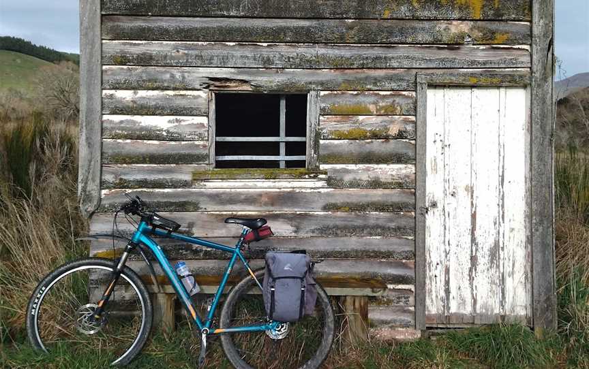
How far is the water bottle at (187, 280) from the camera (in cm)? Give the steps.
Opposite edges: (177, 261), (196, 294)
Actual size ≈ 30.4 cm
Size in the image = √((196 - 177)² + (294 - 261)²) = 38 px
Focal length ≈ 470 px
Distance from the camera = focal length × actual size / size in the image = 470 × 30.4 / 38 = 376.0 cm
